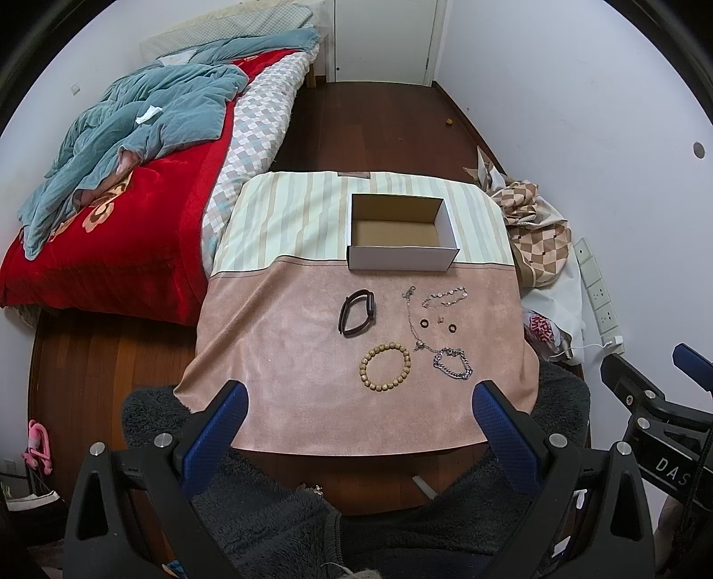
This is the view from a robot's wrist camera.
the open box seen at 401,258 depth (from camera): 44.6 centimetres
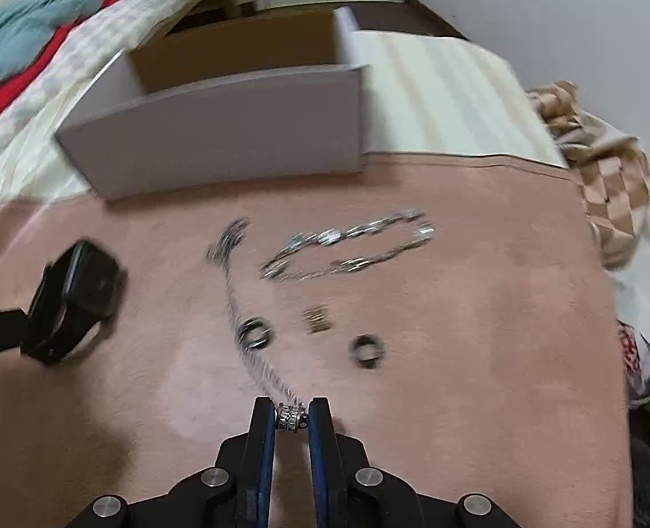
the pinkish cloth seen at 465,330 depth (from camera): 15.0 centimetres
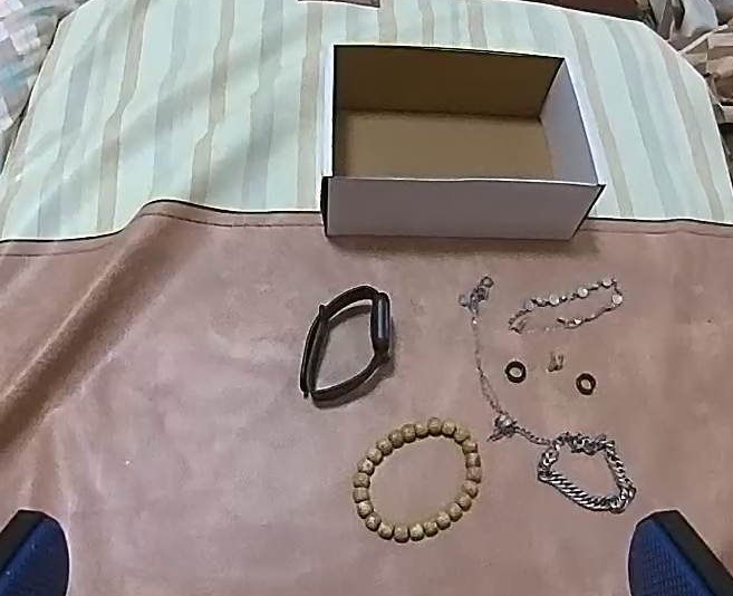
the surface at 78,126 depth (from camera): 50.6 centimetres
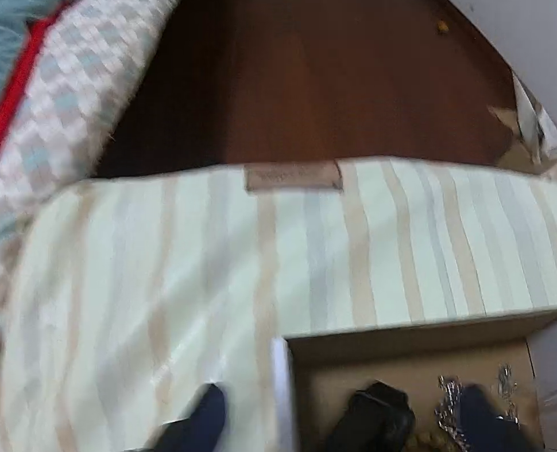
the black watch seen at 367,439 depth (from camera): 13.3 centimetres
